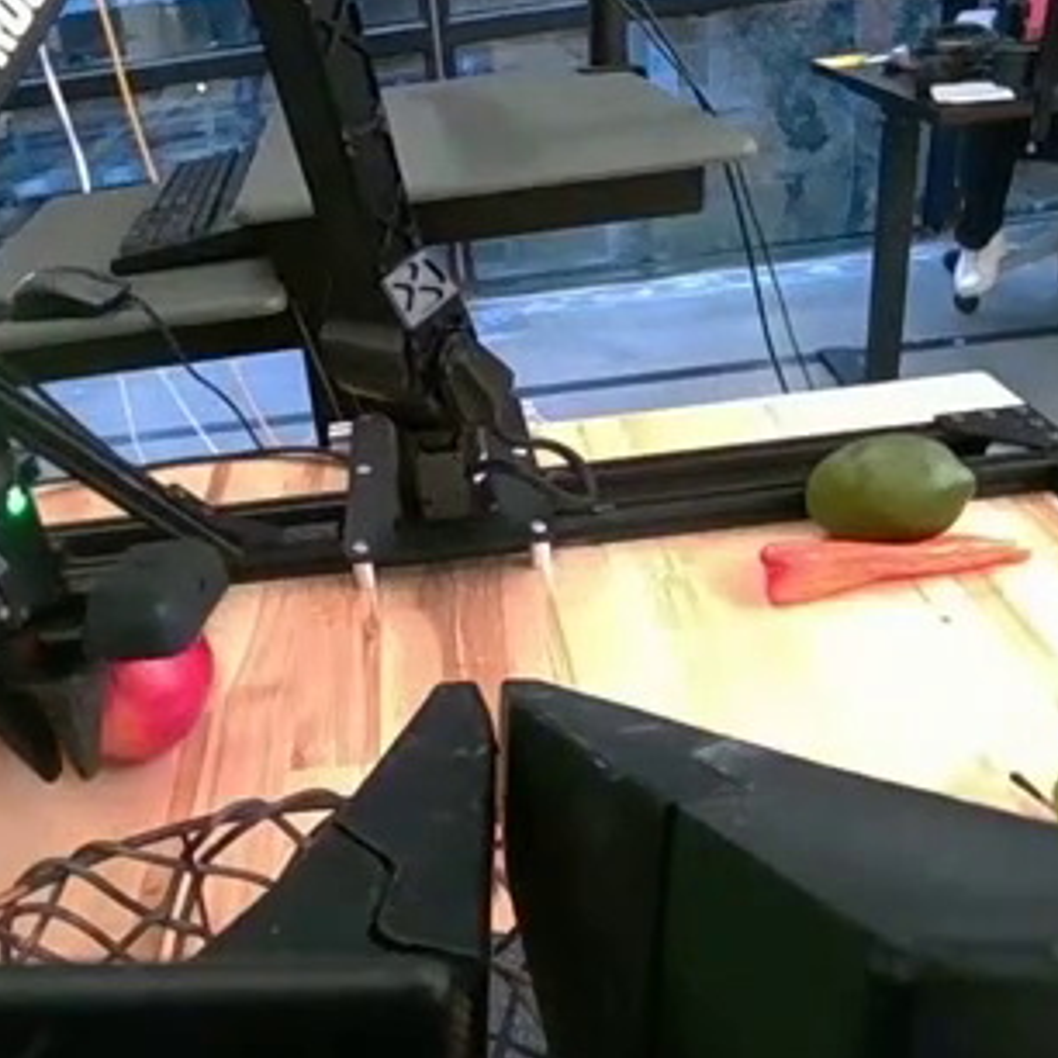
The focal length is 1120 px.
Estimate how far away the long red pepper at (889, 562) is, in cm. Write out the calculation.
True span ≈ 14.1 cm
Opposite edges: (766, 575), (1024, 549)
Span in the image = √((1024 - 766)² + (575 - 549)²) = 259 px
Depth = focal length · true span / span in the image = 1120 · 14.1 / 259 = 61.0 cm
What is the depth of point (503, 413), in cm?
67.1
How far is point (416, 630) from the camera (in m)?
0.616
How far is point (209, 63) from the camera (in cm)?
329.0
